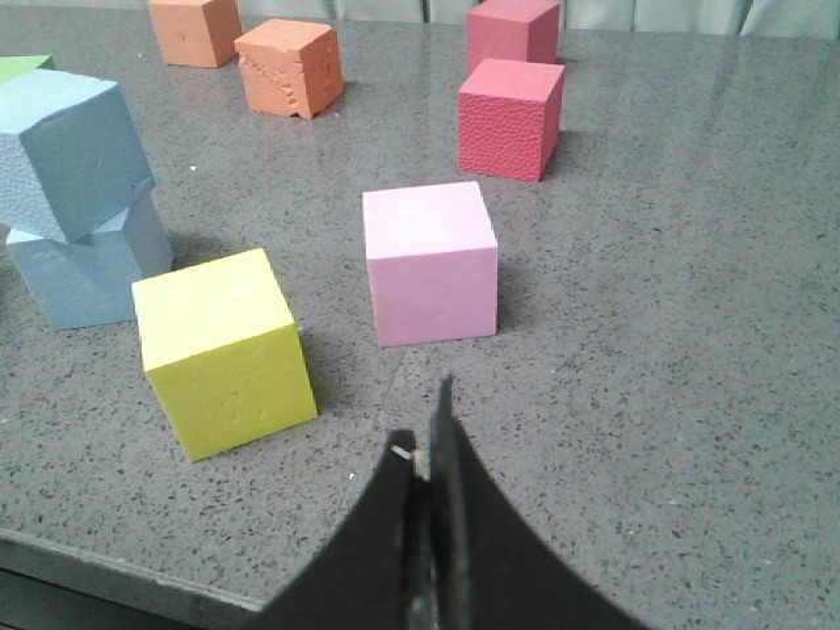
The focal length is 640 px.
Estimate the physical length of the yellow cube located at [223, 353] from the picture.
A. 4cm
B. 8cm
B
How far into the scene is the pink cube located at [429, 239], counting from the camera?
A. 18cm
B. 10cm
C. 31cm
C
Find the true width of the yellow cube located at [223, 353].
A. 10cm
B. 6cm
B
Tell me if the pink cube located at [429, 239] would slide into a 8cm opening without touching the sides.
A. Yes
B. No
A
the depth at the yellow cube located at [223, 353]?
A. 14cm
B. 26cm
B
